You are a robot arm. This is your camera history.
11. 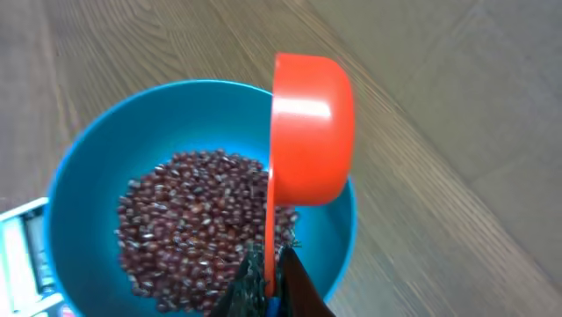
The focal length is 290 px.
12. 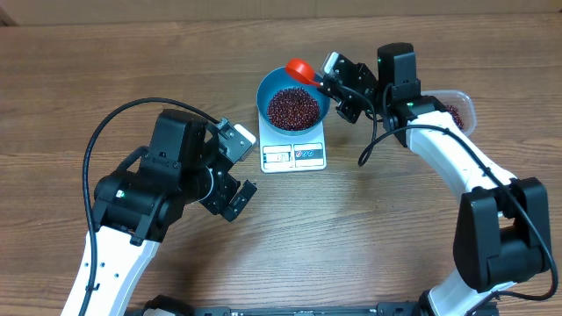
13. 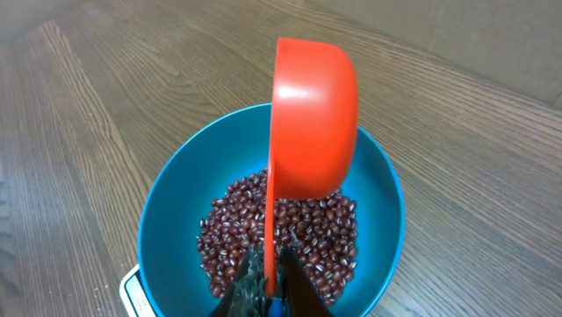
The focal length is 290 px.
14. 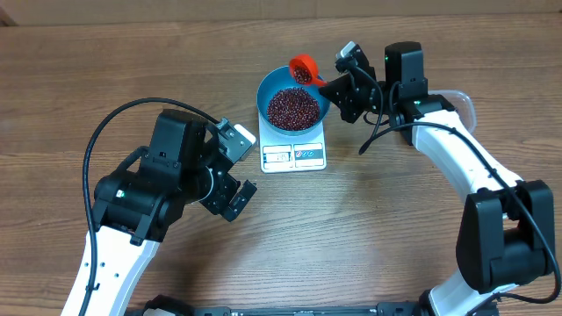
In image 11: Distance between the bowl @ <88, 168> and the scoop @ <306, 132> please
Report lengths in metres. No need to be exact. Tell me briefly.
Around 0.14 meters, point to point.
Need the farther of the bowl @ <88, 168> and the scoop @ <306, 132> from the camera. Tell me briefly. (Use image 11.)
The bowl is more distant.
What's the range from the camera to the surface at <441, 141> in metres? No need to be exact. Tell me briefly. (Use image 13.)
Close to 0.29 meters.
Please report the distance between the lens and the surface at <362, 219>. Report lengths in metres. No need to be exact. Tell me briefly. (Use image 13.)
Close to 0.21 meters.
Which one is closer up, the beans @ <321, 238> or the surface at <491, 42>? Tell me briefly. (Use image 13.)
It's the beans @ <321, 238>.
